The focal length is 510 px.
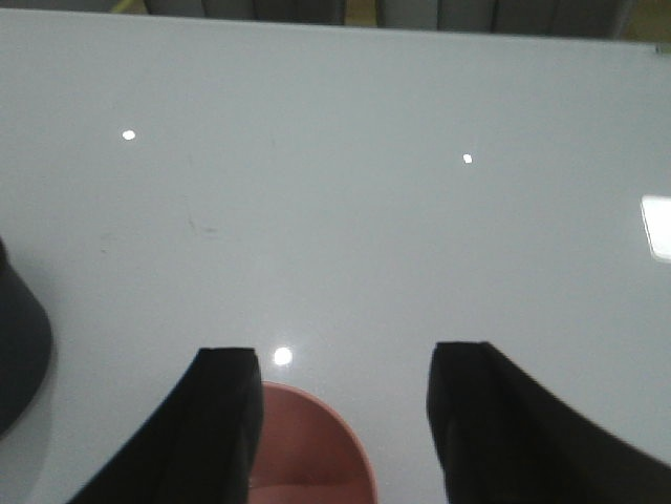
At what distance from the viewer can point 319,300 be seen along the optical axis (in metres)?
0.41

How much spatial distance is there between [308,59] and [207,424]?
0.67 m

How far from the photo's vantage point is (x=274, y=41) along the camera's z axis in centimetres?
73.0

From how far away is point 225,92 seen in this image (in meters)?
0.64

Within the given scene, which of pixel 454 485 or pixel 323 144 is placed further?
pixel 323 144

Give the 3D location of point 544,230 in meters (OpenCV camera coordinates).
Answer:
(0.188, -0.008, 0.460)

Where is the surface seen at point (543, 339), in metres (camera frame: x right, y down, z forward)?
(0.155, 0.073, 0.383)

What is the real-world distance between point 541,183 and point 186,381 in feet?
1.55

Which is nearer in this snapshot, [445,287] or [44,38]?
[445,287]

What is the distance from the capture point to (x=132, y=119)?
607mm

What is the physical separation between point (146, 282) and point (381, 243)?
0.20 metres

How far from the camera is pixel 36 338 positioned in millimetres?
358

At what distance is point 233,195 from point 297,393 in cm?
25.7

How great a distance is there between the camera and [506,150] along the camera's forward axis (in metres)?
0.54

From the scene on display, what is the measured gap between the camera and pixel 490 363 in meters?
0.10

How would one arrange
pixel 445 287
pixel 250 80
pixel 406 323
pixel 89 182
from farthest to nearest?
pixel 250 80, pixel 89 182, pixel 445 287, pixel 406 323

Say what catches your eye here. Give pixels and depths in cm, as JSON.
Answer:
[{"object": "pink bowl", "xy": [312, 453], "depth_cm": 30.7}]

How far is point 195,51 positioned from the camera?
28.20 inches
